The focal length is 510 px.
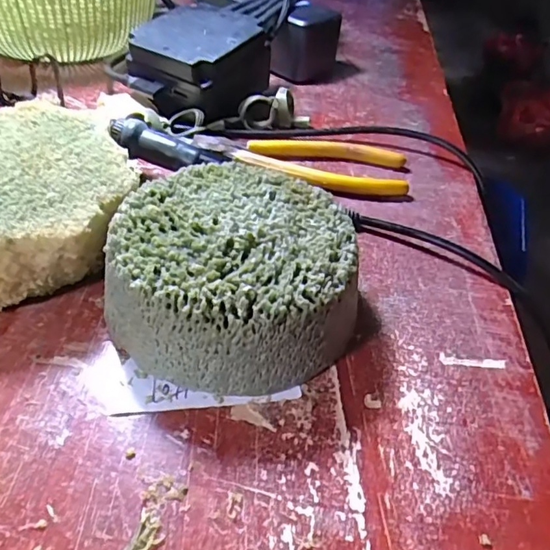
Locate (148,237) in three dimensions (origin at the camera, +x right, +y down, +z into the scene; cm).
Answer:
(-4.9, -1.5, 19.9)

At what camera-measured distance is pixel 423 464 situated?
18.5 centimetres

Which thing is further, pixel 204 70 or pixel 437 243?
pixel 204 70

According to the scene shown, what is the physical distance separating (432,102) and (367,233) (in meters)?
0.205

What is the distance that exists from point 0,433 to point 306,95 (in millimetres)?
339

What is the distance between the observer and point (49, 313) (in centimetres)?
22.2

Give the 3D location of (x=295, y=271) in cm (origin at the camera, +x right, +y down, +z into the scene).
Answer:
(0.8, -0.1, 19.2)

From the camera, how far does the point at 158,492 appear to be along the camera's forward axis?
0.168m

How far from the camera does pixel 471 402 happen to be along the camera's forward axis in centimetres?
20.6

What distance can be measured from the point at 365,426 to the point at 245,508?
5.5cm

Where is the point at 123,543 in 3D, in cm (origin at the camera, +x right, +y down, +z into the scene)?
(-4.7, 8.2, 15.6)

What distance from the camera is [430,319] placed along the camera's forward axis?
240mm

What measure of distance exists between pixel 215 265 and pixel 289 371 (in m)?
0.050

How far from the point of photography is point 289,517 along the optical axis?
16.7 centimetres

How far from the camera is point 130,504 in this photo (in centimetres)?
16.5

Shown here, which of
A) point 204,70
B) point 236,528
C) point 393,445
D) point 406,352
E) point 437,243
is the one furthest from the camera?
point 204,70

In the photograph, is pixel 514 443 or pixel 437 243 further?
pixel 437 243

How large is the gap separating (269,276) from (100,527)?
0.099 m

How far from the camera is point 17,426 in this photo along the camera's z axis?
18.2 cm

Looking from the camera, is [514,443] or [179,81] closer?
[514,443]

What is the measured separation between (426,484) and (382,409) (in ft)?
0.104

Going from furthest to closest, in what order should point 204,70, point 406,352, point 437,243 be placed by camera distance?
point 204,70
point 437,243
point 406,352

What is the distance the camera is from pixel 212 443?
7.24 inches
